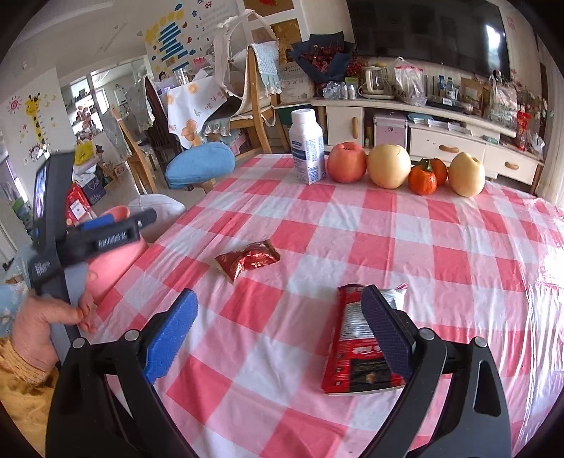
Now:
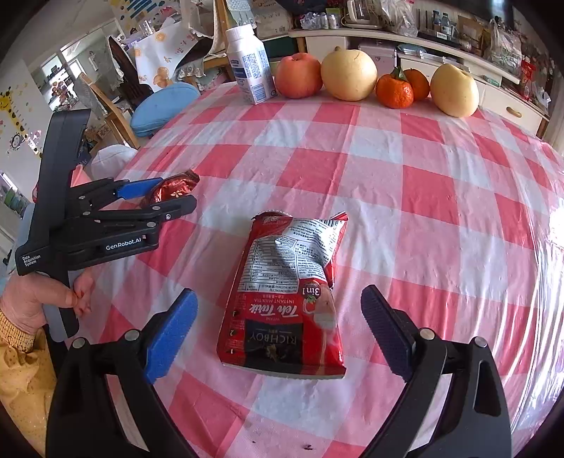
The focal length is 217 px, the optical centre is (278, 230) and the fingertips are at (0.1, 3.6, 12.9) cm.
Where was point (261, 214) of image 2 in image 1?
[346, 285]
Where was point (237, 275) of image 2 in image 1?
[335, 330]
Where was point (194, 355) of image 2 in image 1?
[298, 394]
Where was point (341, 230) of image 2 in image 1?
[405, 296]
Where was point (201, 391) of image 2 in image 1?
[305, 421]
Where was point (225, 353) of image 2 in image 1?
[332, 386]
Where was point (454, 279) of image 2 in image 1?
[471, 320]
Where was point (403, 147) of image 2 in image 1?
[432, 231]
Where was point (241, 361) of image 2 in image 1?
[346, 389]
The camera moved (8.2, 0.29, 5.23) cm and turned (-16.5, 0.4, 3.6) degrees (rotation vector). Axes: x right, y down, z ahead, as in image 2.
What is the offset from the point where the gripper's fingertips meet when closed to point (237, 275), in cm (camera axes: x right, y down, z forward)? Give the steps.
Match in image 1: (335, 330)
Lens distortion: too large to triangulate
Depth ≈ 14.1 cm
Right of the camera ≈ -2.8 cm
Down from the camera ≈ 3.0 cm
Offset = (right, down, depth) - fingertips = (-2.8, 3.0, 14.1) - (0.1, 3.6, 12.9) = (-2.9, -0.6, 1.2) cm
Between the fingers? maybe
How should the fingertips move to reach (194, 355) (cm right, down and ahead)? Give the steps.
Match in image 1: (298, 394)
Lens distortion: too large to triangulate
Depth ≈ 12.6 cm
Right of the camera ≈ -5.9 cm
Down from the camera ≈ 8.9 cm
Offset = (right, down, depth) - fingertips = (-5.9, 8.9, 12.6) - (0.1, 3.6, 12.9) = (-6.0, 5.3, -0.3) cm
Between the fingers? no
